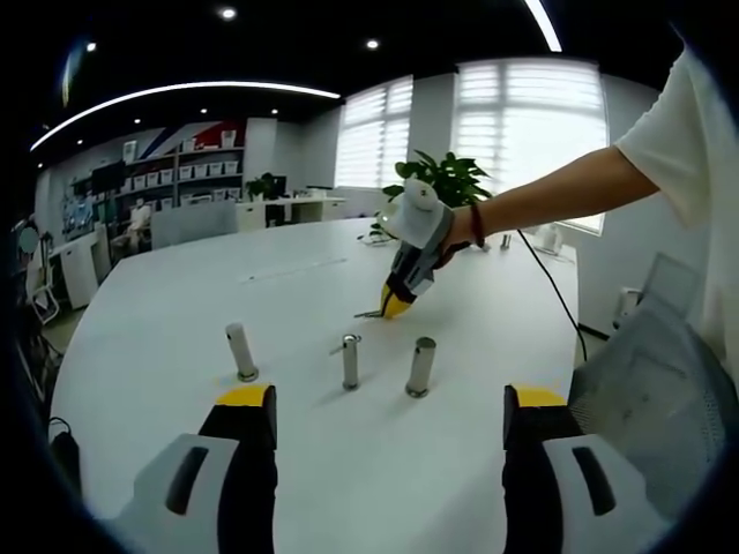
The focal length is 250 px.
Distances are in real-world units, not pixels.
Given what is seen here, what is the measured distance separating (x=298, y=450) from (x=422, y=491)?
0.350 ft

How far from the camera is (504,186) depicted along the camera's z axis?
2.176m

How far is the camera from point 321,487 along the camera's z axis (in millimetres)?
132

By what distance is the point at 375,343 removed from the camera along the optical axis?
32.1 cm

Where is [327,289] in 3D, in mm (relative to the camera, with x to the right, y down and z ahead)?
(-115, 14, 467)

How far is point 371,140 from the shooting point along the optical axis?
344.4 cm

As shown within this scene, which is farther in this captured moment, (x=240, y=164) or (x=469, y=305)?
(x=240, y=164)

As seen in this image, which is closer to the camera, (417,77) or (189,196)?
(417,77)

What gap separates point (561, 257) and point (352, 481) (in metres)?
1.292

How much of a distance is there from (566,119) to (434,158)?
1653 mm

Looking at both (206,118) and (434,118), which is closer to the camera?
(434,118)

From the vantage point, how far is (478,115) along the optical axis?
2140mm

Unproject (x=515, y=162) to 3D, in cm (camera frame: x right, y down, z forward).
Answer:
(130.7, -121.4, 201.9)

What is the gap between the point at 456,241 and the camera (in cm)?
30.7

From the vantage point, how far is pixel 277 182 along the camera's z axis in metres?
3.341

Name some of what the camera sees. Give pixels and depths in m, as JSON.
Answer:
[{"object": "pins", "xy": [349, 361], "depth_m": 0.226}]

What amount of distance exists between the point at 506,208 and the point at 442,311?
21.8 centimetres

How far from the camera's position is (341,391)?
23.6cm
